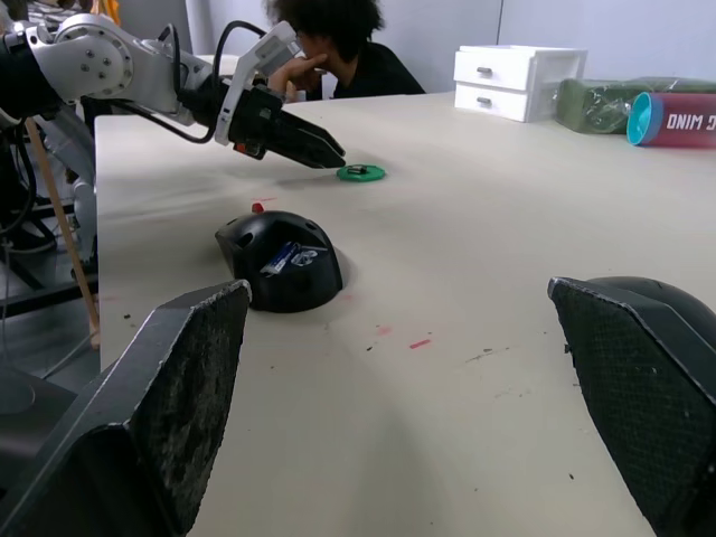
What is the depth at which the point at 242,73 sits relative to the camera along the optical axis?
0.370m

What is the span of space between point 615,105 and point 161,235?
2.046 feet

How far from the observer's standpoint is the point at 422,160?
519mm

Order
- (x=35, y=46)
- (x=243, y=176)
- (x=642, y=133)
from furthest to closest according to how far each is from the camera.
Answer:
(x=642, y=133) > (x=243, y=176) > (x=35, y=46)

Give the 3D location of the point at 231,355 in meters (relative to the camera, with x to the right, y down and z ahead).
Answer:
(-0.026, 0.019, 0.089)

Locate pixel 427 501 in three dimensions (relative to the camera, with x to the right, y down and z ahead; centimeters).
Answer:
(2.4, 8.1, 14.7)

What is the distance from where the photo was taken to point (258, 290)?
9.60 inches

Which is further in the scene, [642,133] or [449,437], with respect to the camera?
[642,133]

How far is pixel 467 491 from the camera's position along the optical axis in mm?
150

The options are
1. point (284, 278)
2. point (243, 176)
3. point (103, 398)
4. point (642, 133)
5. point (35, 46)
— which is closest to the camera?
point (103, 398)

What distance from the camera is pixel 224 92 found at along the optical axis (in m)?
0.385

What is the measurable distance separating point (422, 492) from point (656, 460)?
9.9cm

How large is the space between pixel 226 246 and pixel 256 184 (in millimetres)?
174

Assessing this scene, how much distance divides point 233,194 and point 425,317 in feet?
0.780

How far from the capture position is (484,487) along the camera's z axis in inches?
5.95

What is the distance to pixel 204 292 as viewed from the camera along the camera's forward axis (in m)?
0.087

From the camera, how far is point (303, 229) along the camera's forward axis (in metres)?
0.266

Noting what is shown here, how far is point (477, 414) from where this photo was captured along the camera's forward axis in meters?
0.182

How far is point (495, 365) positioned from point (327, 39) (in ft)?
3.962

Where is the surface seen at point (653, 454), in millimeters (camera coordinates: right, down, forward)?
(46, 30, 67)

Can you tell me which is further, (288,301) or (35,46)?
(35,46)

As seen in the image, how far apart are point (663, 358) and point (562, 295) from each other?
3.6cm

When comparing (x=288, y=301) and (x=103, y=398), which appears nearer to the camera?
(x=103, y=398)
